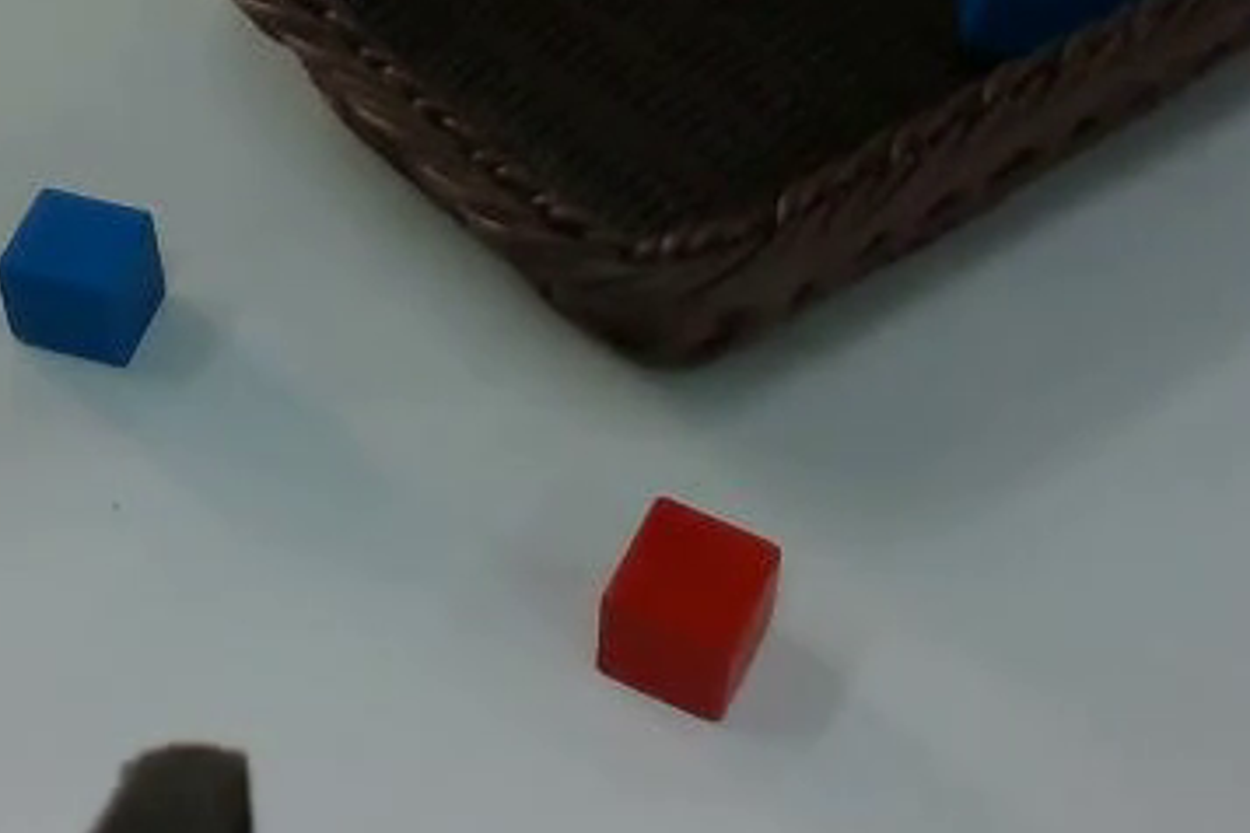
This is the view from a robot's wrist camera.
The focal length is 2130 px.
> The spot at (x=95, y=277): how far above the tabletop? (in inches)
Approx. 1.1 inches.
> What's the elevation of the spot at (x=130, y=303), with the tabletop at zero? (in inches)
Approx. 0.6 inches.
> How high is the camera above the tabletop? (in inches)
Approx. 15.3 inches.
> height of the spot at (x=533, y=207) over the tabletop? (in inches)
Approx. 2.4 inches.
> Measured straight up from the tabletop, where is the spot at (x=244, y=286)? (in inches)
Approx. 0.0 inches.
